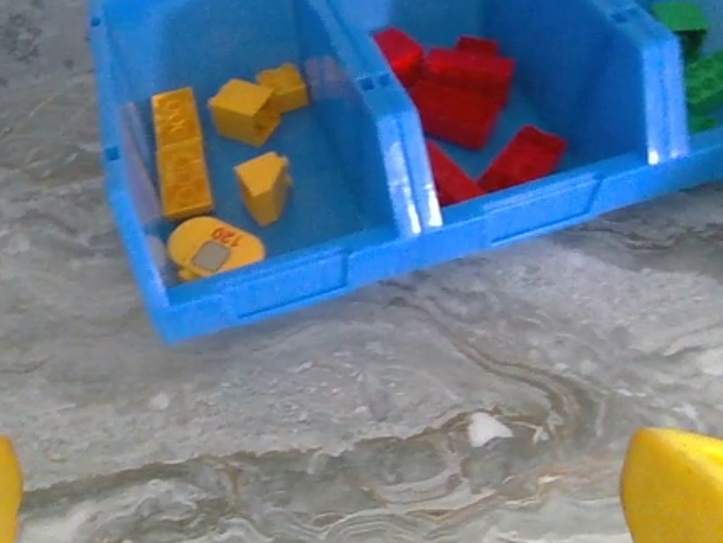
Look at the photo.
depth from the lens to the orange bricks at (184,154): 0.459 metres.
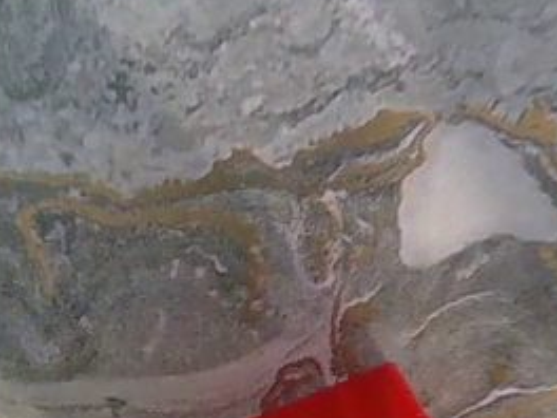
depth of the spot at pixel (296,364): 0.106 metres.
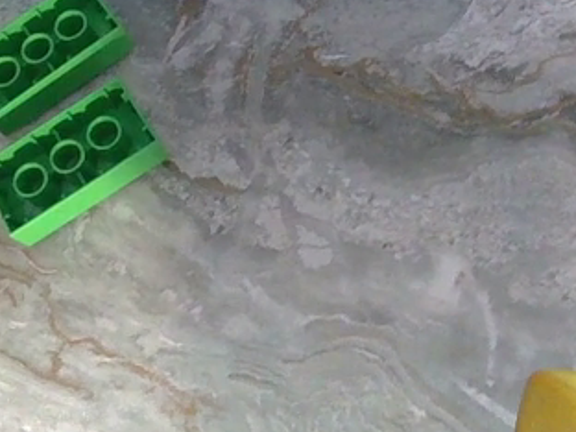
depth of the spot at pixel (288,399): 0.254 metres.
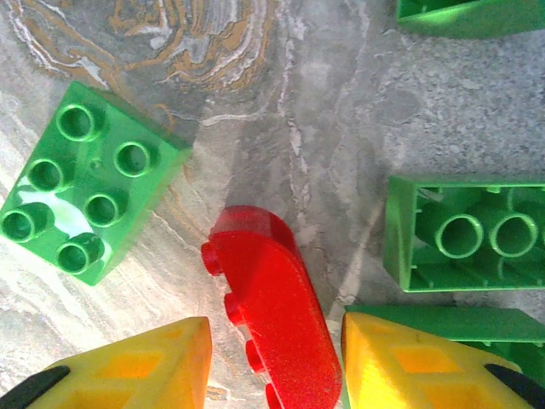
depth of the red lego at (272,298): 0.083 metres.
